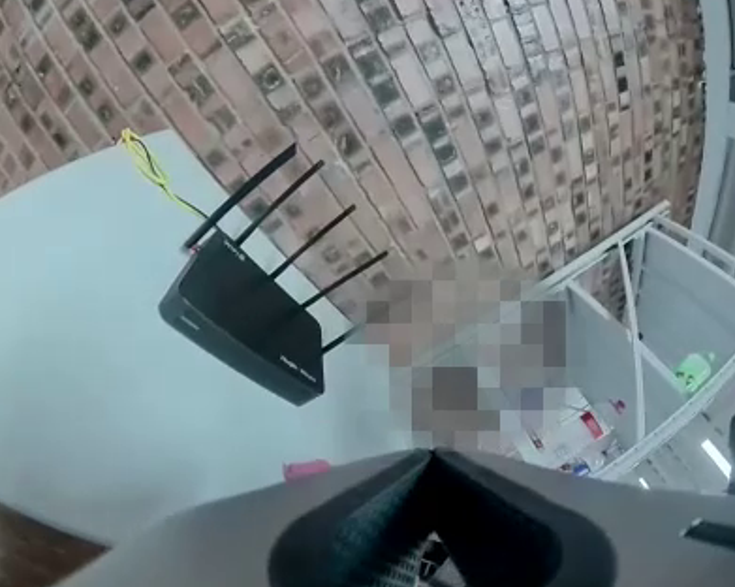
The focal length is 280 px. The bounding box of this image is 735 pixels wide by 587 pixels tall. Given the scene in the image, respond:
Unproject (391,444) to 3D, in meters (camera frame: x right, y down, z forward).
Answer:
(0.046, 0.353, 0.614)

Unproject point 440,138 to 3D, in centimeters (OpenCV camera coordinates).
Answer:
(15.7, -36.6, 60.3)

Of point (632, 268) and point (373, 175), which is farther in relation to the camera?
point (632, 268)

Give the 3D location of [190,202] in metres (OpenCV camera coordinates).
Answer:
(-0.315, -0.158, 0.474)

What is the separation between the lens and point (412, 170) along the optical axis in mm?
642

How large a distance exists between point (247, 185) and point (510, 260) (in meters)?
0.777

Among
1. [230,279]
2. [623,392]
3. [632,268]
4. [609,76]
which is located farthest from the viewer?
[632,268]

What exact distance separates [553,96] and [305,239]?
74.3cm

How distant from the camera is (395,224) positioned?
71.6 centimetres

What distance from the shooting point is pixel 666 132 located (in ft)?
1.964

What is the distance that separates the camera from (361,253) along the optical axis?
29.45 inches

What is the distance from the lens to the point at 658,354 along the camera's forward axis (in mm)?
968

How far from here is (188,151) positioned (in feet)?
1.768

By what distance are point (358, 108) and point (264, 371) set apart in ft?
1.749

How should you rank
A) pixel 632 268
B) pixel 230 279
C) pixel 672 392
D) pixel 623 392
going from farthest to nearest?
pixel 632 268
pixel 623 392
pixel 672 392
pixel 230 279

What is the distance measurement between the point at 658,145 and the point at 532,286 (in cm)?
75.1

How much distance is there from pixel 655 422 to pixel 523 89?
1.107 meters

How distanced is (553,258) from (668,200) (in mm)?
699

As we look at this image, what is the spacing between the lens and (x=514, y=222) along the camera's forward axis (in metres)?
0.757

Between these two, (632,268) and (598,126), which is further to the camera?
(632,268)

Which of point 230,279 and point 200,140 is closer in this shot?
point 230,279

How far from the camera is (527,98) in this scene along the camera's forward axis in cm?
55.6

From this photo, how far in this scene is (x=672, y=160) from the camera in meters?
0.666
